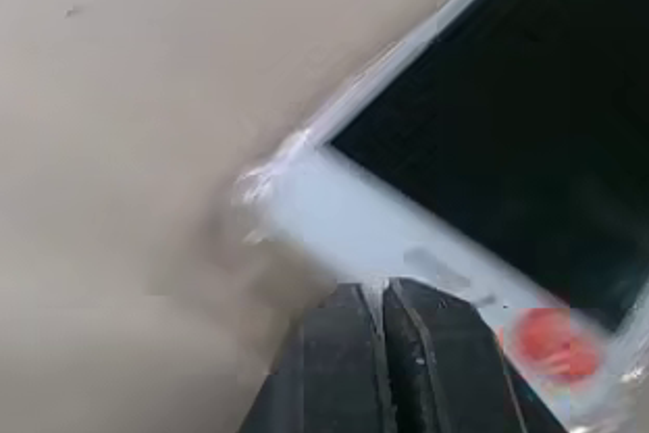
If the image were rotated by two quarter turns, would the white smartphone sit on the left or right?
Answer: left
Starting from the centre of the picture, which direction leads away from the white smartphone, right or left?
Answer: left
